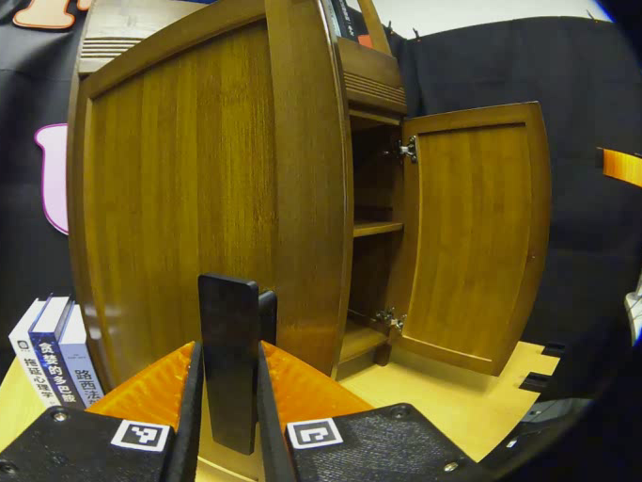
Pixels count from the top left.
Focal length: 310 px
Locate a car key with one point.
I don't see the car key anywhere in the frame.
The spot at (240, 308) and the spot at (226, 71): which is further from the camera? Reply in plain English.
Of the spot at (240, 308) and the spot at (226, 71), the one farther from the camera is the spot at (226, 71).
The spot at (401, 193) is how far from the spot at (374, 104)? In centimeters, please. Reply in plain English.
The spot at (374, 104) and the spot at (401, 193) sit about 19.3 cm from each other.
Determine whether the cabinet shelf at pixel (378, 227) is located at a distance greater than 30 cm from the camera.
Yes
